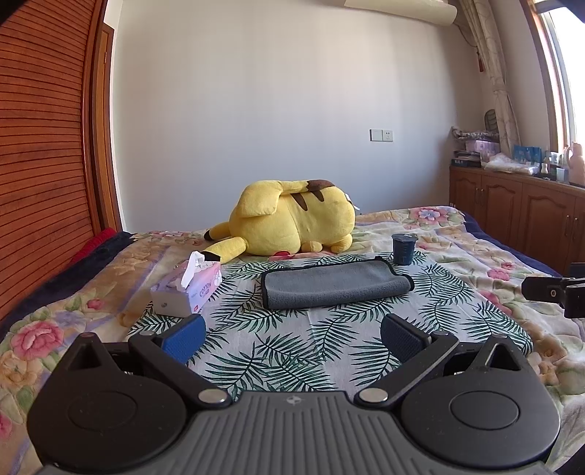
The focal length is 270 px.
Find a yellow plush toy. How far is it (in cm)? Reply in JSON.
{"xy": [293, 227], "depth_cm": 79.0}
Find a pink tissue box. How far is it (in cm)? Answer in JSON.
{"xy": [188, 289], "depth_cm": 44.6}
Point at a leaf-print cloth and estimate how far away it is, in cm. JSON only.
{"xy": [293, 351], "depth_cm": 37.0}
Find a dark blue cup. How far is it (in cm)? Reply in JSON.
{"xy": [403, 249], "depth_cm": 62.6}
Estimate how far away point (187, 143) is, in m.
1.613
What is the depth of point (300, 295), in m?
0.488
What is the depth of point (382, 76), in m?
1.541
